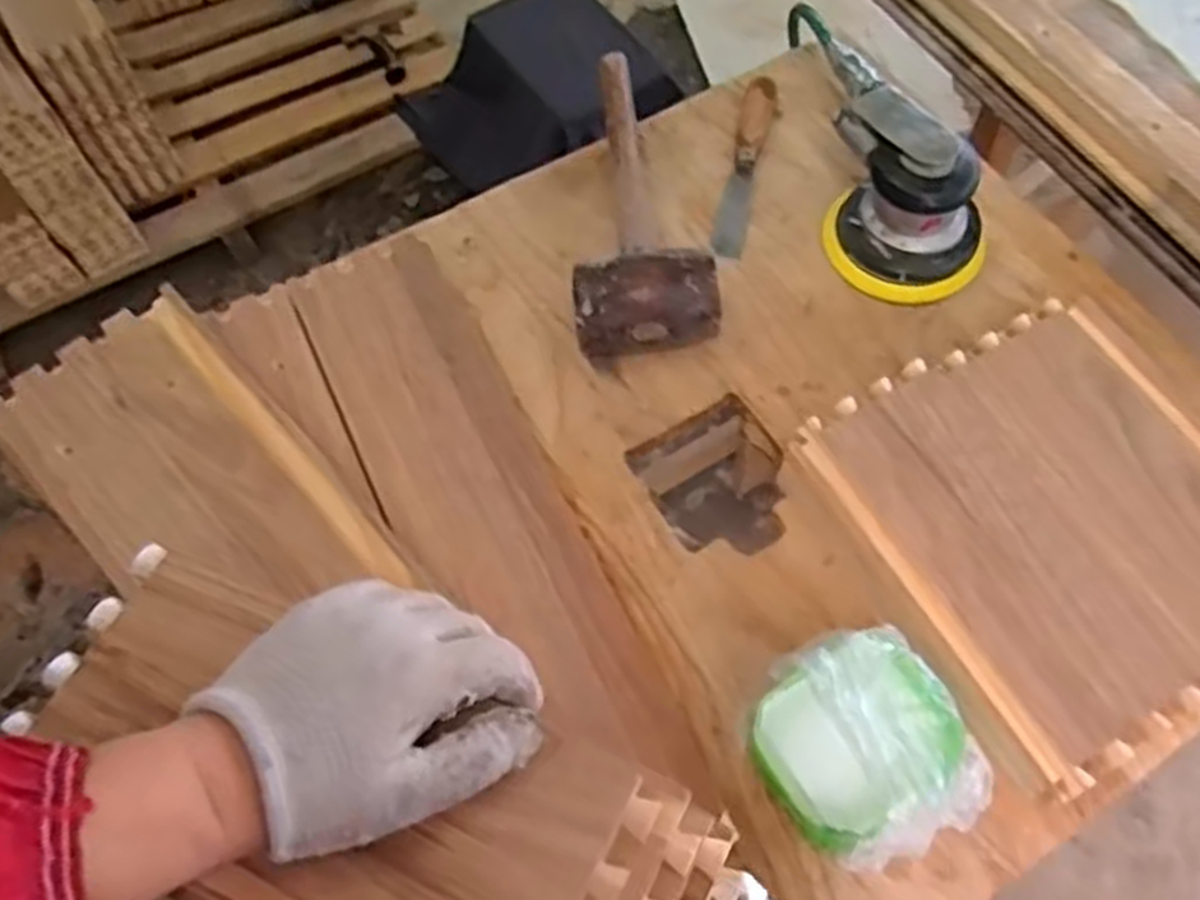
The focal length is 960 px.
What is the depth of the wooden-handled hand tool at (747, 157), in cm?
72.4
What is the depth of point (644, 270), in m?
0.65
